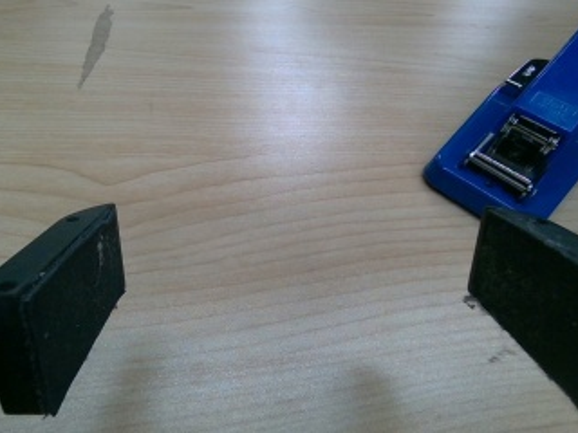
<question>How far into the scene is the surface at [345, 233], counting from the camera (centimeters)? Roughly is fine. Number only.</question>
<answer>15</answer>
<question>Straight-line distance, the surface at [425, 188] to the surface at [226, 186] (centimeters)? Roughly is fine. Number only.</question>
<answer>8</answer>
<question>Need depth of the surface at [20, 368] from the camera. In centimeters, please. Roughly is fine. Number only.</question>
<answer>6</answer>
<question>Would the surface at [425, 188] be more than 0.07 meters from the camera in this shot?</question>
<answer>Yes.</answer>
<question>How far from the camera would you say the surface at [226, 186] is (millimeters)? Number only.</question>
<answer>155</answer>
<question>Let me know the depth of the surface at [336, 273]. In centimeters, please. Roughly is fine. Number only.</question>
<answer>14</answer>
